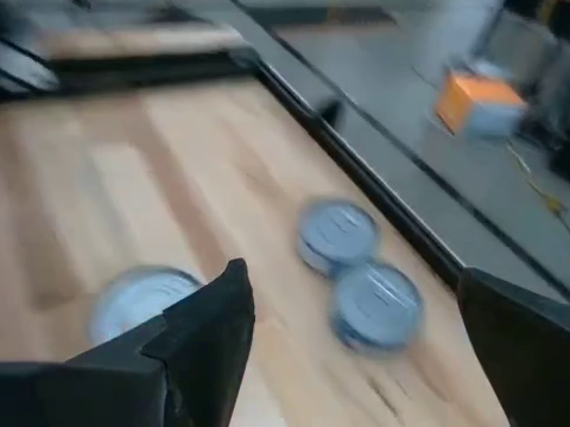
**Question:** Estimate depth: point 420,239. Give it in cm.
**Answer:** 44.0

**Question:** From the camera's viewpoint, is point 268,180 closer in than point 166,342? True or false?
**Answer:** False.

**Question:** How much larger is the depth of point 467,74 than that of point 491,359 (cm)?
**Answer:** 277.7

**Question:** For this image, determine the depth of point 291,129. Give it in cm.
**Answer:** 57.4

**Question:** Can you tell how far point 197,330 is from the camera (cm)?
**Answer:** 7.2

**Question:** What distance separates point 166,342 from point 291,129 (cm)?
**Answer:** 53.0

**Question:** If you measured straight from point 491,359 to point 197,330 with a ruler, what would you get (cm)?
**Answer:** 6.9

